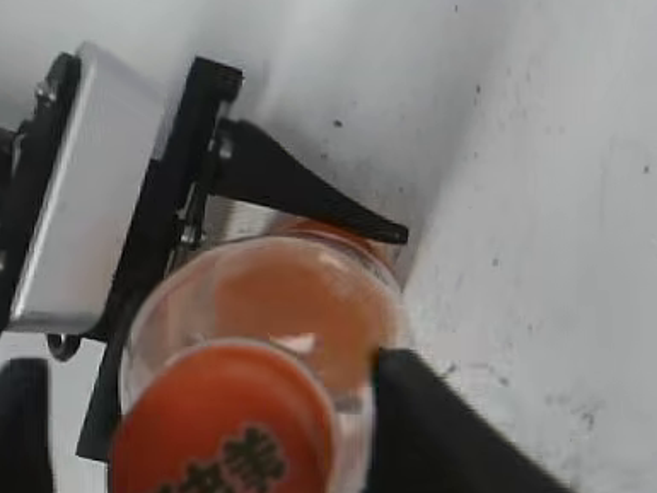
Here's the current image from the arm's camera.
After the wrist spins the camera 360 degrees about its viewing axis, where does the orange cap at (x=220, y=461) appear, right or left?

Left

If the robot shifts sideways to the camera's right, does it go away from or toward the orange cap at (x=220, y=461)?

Away from

